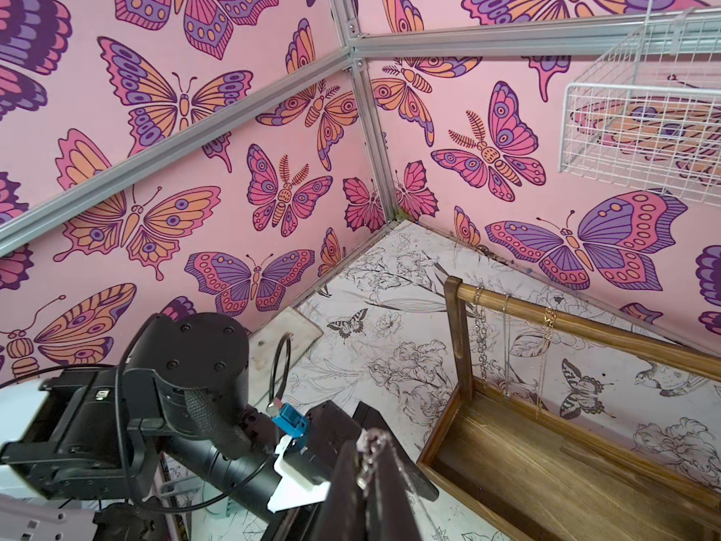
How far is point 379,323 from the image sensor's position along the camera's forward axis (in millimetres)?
703

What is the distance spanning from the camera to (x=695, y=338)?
52.3 centimetres

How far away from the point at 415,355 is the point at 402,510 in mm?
574

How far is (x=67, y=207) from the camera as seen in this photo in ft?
1.711

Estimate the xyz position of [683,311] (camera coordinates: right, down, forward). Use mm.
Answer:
(489, 58, 517)

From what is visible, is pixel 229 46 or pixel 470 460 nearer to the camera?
pixel 470 460

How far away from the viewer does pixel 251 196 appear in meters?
0.717

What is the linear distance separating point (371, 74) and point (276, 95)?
22.5 cm

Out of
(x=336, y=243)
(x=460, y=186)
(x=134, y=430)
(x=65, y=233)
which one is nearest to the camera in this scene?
(x=134, y=430)

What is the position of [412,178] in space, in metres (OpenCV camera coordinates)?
(0.129, -0.212, 0.843)

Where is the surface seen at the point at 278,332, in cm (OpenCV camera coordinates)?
(-17.9, 12.4, 75.2)

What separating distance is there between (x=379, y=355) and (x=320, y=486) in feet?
1.520

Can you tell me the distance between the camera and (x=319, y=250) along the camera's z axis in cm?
88.0

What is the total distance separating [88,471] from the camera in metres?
0.225

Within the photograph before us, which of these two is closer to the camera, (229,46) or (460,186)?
(229,46)

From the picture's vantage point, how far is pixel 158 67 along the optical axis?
54.7 centimetres

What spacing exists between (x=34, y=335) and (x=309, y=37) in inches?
27.38

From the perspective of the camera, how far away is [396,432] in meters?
0.544

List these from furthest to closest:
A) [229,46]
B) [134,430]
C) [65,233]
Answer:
1. [229,46]
2. [65,233]
3. [134,430]

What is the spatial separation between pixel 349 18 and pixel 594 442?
78.5 centimetres

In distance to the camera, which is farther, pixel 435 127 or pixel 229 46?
pixel 435 127

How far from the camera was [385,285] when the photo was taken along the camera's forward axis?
77.1cm

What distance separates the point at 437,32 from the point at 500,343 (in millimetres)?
493
